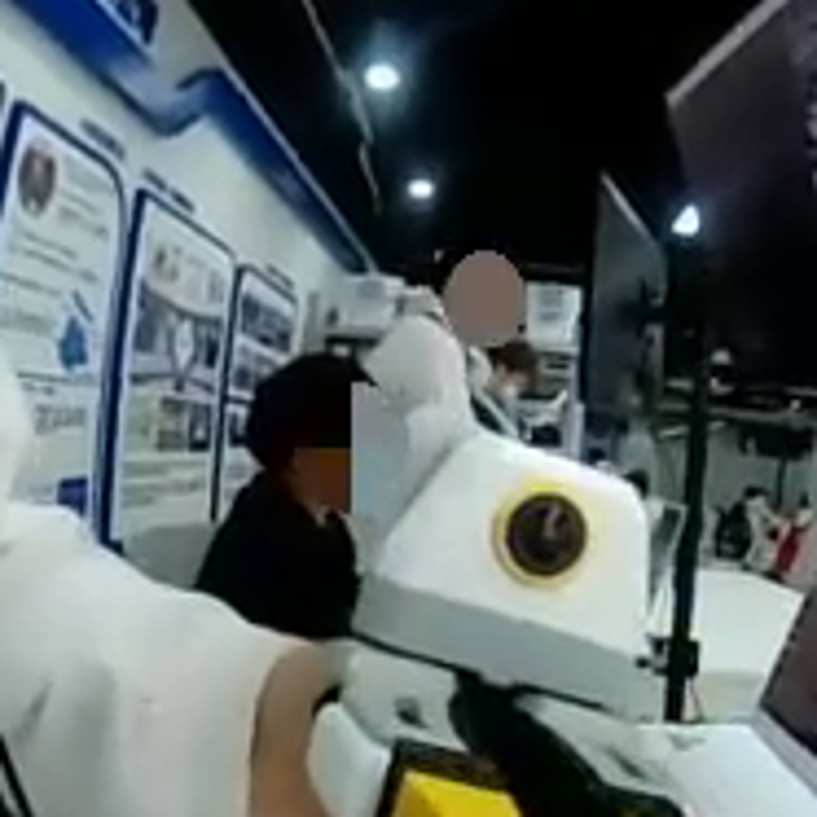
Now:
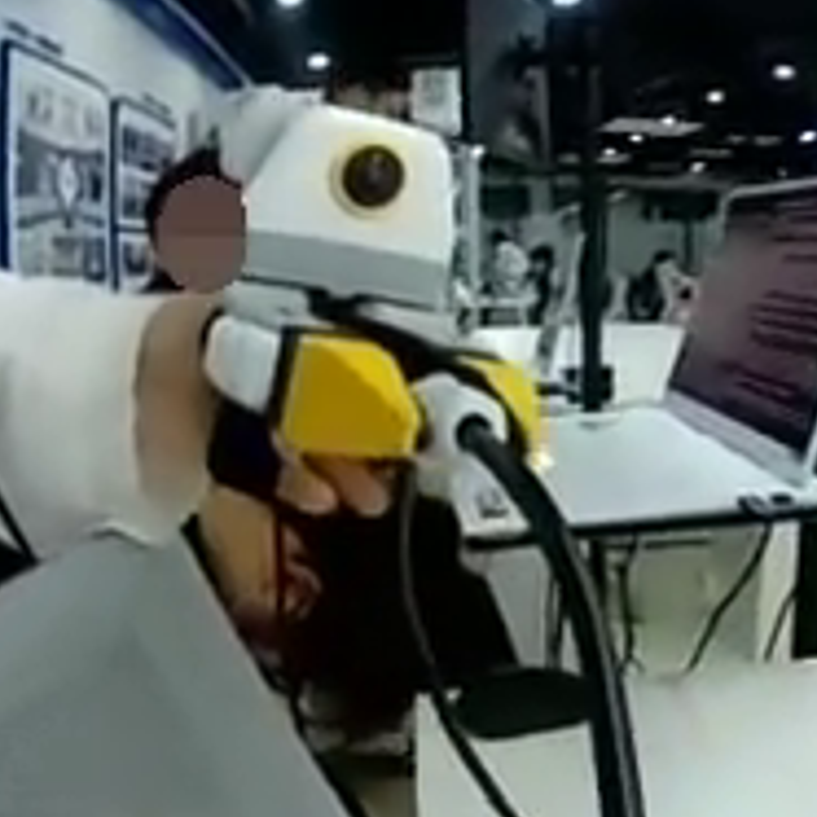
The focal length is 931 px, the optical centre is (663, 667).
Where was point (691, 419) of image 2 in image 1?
[781, 751]
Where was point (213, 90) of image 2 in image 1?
[338, 271]
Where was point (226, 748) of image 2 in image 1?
out of view
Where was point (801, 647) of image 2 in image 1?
out of view
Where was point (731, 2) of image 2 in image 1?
out of view
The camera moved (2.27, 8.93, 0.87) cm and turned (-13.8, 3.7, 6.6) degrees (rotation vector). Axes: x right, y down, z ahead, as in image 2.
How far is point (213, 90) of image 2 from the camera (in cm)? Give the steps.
Match in image 1: (338, 271)
Lens distortion: too large to triangulate
Depth by eye: about 346.5 cm
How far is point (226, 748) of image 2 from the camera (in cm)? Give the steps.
Match in image 1: out of view, so can't triangulate
Depth by eye: about 37.2 cm
